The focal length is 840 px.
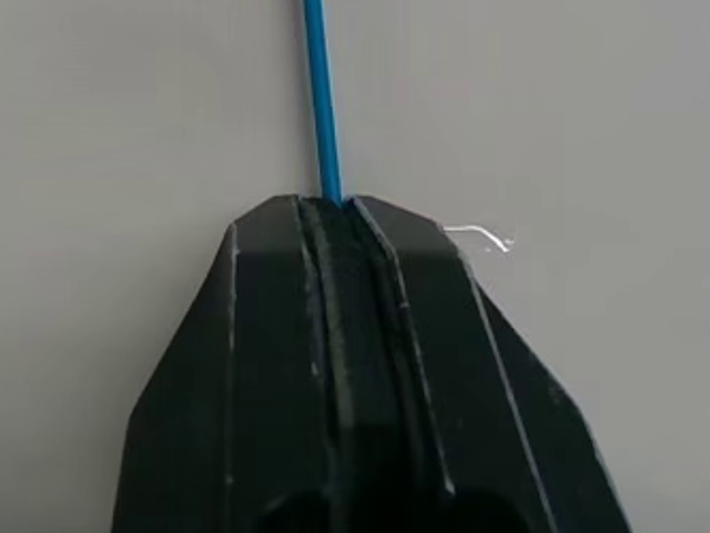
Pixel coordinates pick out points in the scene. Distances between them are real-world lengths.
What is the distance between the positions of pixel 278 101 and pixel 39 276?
3.5cm

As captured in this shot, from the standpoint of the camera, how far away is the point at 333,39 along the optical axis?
0.345 feet

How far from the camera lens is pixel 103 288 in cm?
9.5

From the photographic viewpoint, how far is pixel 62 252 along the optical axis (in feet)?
0.314

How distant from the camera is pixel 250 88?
102mm

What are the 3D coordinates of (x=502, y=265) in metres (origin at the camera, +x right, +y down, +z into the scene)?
(0.017, 0.000, 0.102)

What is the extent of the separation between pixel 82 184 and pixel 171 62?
0.019m

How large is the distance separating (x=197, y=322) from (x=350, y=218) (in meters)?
0.023

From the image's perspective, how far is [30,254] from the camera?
9.5 cm

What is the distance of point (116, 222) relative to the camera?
0.319 ft

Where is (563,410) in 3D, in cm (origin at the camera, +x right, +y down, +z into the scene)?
(1.5, 1.1, 6.4)

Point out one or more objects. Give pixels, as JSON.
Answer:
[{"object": "net", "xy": [316, 62]}]

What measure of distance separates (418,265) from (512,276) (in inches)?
1.31

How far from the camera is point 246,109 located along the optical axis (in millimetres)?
101

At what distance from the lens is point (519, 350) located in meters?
0.067
